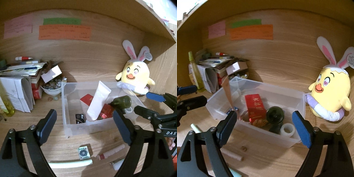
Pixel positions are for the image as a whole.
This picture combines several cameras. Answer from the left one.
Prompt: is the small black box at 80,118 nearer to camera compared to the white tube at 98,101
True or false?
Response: false

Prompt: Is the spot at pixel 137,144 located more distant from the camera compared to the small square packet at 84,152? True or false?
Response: false

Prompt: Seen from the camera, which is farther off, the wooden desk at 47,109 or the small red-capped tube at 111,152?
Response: The wooden desk, it's more distant.

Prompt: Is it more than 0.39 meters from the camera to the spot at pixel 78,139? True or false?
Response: false

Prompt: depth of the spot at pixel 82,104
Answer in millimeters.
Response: Looks like 314 millimeters.

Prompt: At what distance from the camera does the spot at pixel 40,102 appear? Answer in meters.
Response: Around 0.281 meters.

